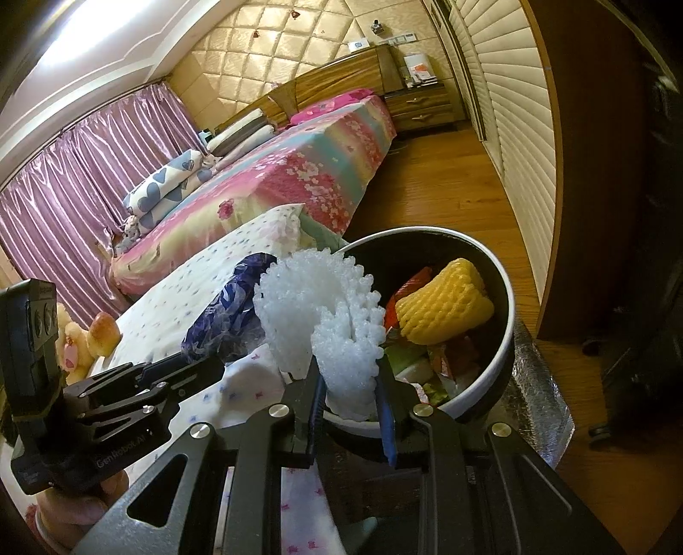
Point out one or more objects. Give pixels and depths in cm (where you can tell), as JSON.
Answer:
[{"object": "quilt", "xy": [179, 295], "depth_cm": 37.0}, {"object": "red wrapper", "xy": [412, 286]}, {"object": "bin", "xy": [508, 299], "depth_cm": 16.0}, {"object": "blue wrapper", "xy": [233, 308], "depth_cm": 14.2}, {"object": "yellow foam net", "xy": [444, 308]}, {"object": "soft toy", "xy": [92, 337]}]

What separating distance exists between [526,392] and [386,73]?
2432mm

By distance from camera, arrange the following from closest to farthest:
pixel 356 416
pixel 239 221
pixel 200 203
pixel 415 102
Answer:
pixel 356 416 → pixel 239 221 → pixel 200 203 → pixel 415 102

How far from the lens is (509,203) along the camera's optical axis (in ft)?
3.029

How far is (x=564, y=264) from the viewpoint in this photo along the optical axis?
1.176 feet

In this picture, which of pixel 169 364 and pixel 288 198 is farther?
pixel 288 198

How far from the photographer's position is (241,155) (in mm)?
1700

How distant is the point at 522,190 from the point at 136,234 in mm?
2326

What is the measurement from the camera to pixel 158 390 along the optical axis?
111mm

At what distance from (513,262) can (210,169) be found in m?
2.036

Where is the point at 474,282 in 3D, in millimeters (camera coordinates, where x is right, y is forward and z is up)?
(97, 183, 9)

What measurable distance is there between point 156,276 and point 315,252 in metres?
1.334

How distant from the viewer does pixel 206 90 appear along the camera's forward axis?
2.127m

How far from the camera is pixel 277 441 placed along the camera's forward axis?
0.213 ft

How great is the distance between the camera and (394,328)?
0.878 ft

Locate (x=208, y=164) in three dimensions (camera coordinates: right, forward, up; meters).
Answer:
(-1.086, 1.679, 1.013)

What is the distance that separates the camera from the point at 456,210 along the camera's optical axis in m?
1.029

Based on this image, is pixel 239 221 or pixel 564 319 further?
pixel 239 221
